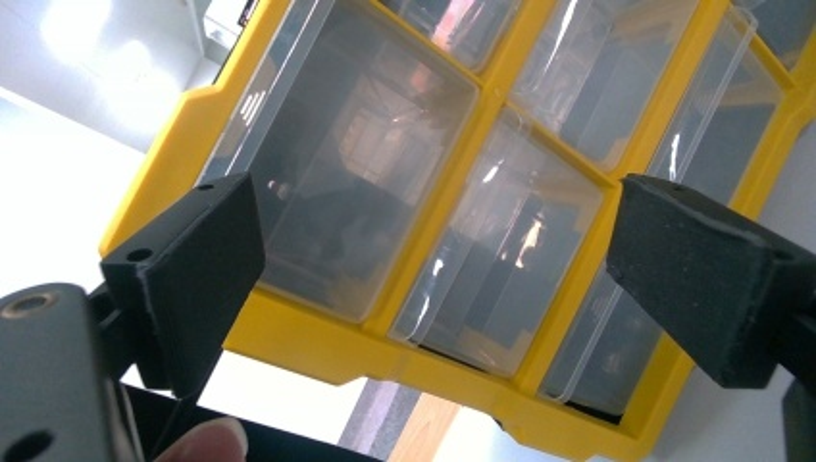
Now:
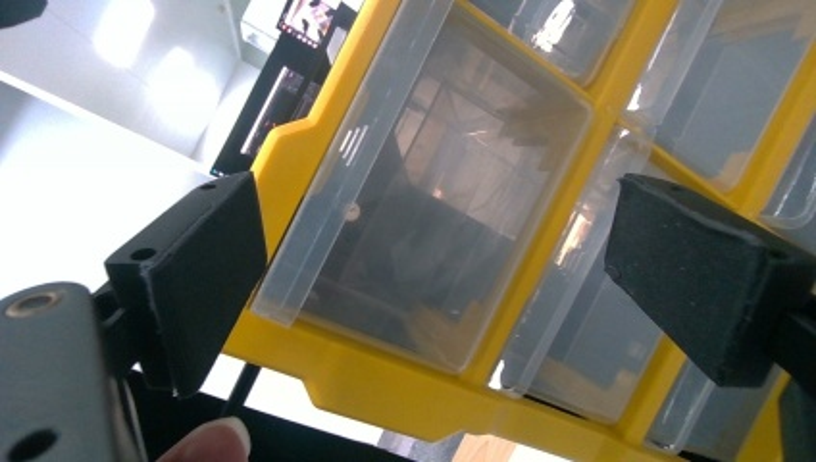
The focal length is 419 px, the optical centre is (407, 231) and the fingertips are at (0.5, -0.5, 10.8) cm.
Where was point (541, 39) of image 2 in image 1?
[439, 28]
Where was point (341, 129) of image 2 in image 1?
[244, 95]
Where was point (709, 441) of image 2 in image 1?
[599, 395]
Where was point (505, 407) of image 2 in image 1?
[404, 355]
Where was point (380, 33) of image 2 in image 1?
[280, 11]
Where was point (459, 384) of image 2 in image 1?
[361, 332]
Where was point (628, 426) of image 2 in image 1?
[522, 378]
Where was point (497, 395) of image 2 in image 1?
[397, 344]
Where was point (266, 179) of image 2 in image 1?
[173, 141]
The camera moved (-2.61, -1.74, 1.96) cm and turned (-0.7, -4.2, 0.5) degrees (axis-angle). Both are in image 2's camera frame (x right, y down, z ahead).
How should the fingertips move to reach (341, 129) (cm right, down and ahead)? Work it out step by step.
Match in image 1: (244, 95)
Lens distortion: small
Corrected for the turn = (244, 95) rotated by (0.7, 4.2, -0.5) degrees = (277, 94)
Disparity in x = 277 − 341 = -64 px
Pixels from centre = 277 − 407 = -130 px
Depth = (focal length × move right − pixels from centre × move ahead) ÷ disparity = (419 × (-2.61) − (-130) × 1.96) ÷ (-64) = (-1093.59 − (-254.8)) ÷ (-64) = -838.79 ÷ (-64) = 13.1 cm
Right of the camera = (x − centre x) × depth ÷ focal length = (341 − 407) × 13.1 ÷ 419 = -2.1 cm
Down from the camera = (y − centre y) × depth ÷ focal length = (129 − 231) × 13.1 ÷ 419 = -3.2 cm
From the fingertips = (right, down, depth) − fingertips = (-2.1, -3.2, 13.1) − (0.5, -0.5, 10.8) = (-2.6, -2.7, 2.3) cm
Between the fingers? no
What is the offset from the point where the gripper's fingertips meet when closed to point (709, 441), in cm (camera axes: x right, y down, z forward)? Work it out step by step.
Match in image 1: (599, 395)
Lens distortion: small
Corrected for the turn = (599, 395) rotated by (0.7, 4.2, -0.5) degrees = (638, 393)
Disparity in x = 638 − 709 = -71 px
Pixels from centre = 638 − 407 = 231 px
Depth = (focal length × move right − pixels from centre × move ahead) ÷ disparity = (419 × (-2.61) − 231 × 1.96) ÷ (-71) = (-1093.59 − 452.76) ÷ (-71) = -1546.35 ÷ (-71) = 21.8 cm
Right of the camera ≈ 15.9 cm
Down from the camera ≈ 11.1 cm
From the fingertips = (right, down, depth) − fingertips = (15.9, 11.1, 21.8) − (0.5, -0.5, 10.8) = (15.4, 11.6, 11.0) cm
Between the fingers? no
